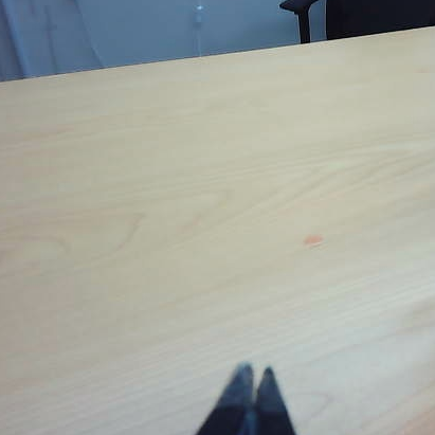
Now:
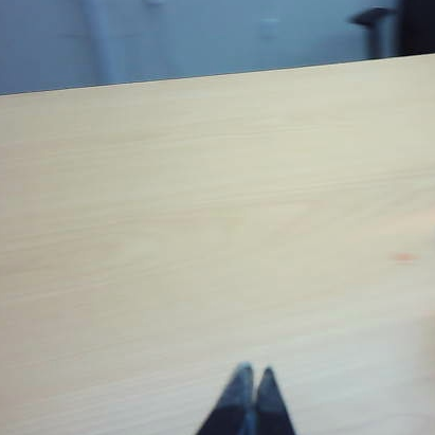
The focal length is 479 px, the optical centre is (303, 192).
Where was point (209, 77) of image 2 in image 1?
[126, 67]
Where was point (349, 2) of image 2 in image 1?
out of view
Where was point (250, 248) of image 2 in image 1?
[165, 240]
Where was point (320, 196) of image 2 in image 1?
[240, 183]
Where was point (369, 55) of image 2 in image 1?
[302, 41]
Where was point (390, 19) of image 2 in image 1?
[320, 5]
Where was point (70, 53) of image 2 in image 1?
out of view
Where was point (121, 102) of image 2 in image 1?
[29, 97]
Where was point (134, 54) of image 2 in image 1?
[55, 47]
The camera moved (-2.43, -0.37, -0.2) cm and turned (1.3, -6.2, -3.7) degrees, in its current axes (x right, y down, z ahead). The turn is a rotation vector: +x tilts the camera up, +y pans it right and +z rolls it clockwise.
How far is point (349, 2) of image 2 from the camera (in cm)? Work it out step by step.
Match in image 1: out of view, so can't triangulate
Depth by eye ≈ 186.4 cm
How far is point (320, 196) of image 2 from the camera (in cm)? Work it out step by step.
Match in image 1: (240, 183)
Lens distortion: small
Corrected for the turn = (240, 183) rotated by (-1.3, 6.2, 3.7) degrees = (293, 192)
Shift in x = 293 - 320 = -27 px
Pixels from centre = 293 - 303 = -10 px
Depth = (focal length · move right - pixels from centre · move ahead) / shift = (479 · (-2.43) - (-10) · (-0.2)) / (-27) = (-1163.97 - 2) / (-27) = -1165.97 / (-27) = 43.2 cm
